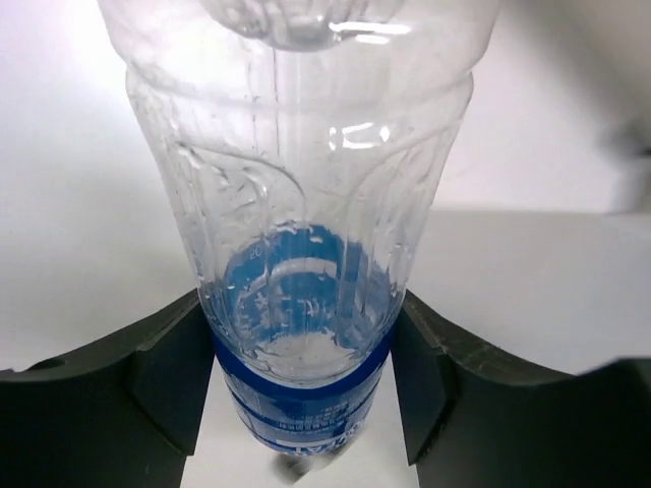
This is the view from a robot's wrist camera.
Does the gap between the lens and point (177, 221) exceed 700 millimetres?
no
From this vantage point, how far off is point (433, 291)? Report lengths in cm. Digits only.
56.3
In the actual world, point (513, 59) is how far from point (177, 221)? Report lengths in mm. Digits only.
498
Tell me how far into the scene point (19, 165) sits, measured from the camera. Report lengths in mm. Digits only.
315
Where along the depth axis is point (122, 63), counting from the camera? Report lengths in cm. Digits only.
33.4
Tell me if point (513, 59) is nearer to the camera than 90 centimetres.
yes
